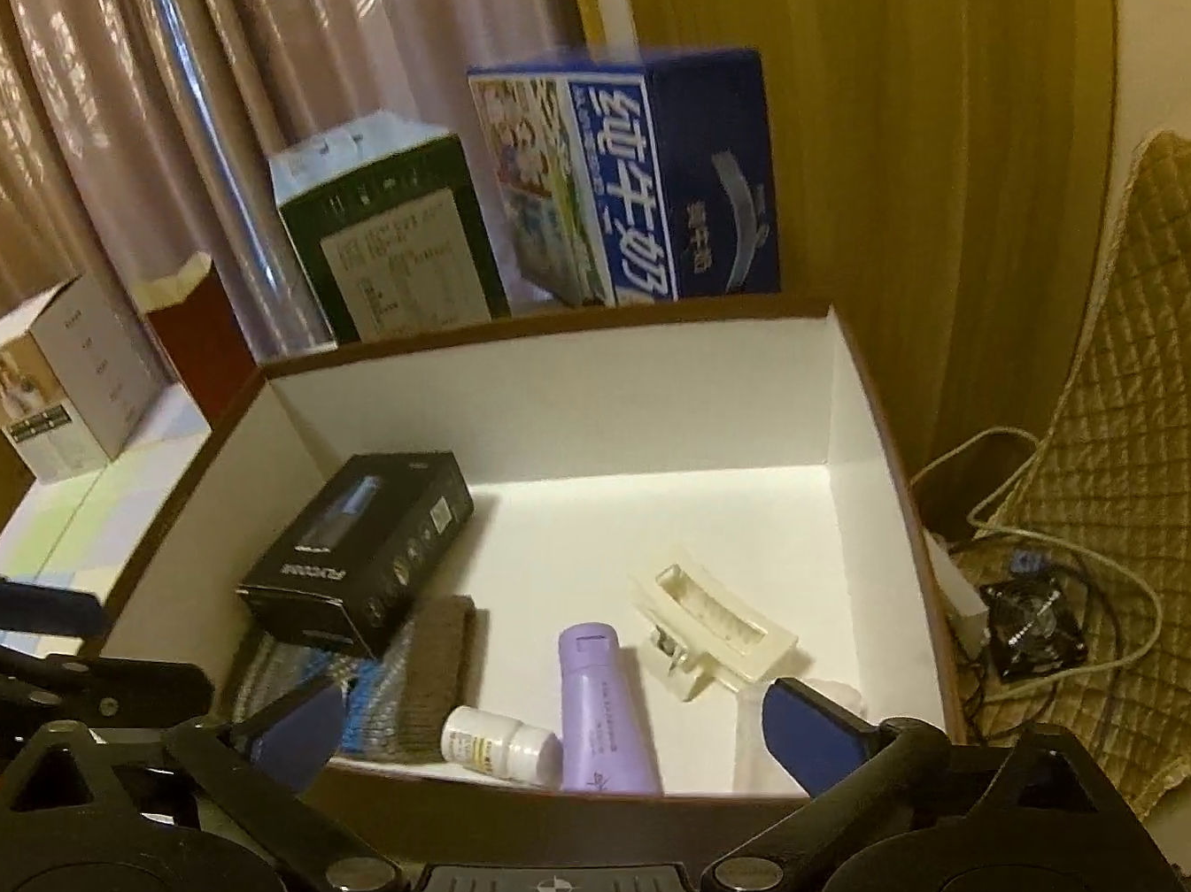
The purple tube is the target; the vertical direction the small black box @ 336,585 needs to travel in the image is down.
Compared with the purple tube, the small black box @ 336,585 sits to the left in the photo.
